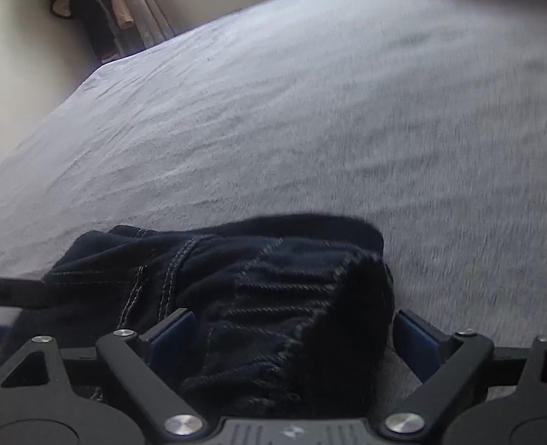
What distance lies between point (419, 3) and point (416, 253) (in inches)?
25.73

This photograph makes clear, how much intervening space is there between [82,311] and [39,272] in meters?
0.247

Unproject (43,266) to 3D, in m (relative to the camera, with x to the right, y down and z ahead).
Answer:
(-0.268, 0.051, 0.377)

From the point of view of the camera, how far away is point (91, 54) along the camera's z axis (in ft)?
7.472

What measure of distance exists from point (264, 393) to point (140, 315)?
9.2 centimetres

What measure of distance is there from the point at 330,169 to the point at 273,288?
0.657 feet

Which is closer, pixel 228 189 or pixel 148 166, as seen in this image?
pixel 228 189

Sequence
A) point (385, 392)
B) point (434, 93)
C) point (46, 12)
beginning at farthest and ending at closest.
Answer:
point (46, 12), point (434, 93), point (385, 392)

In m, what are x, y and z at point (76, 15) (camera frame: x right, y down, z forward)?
(-1.366, -1.401, 2.028)

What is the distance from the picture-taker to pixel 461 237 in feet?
0.658

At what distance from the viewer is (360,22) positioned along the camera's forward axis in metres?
0.625

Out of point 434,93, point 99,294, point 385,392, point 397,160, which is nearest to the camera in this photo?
point 385,392

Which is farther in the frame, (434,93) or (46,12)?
(46,12)

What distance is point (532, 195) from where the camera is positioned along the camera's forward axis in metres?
0.198

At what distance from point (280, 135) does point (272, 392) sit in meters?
0.318

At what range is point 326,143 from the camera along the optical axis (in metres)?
0.337

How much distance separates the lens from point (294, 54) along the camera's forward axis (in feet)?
1.969

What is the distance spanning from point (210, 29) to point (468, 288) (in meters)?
1.353

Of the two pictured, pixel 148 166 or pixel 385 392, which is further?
pixel 148 166

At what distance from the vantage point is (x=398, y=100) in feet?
1.135

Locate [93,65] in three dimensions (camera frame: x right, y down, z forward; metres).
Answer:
(-1.290, -1.104, 2.289)

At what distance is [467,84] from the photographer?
0.327 metres

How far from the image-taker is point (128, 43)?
2.265 metres
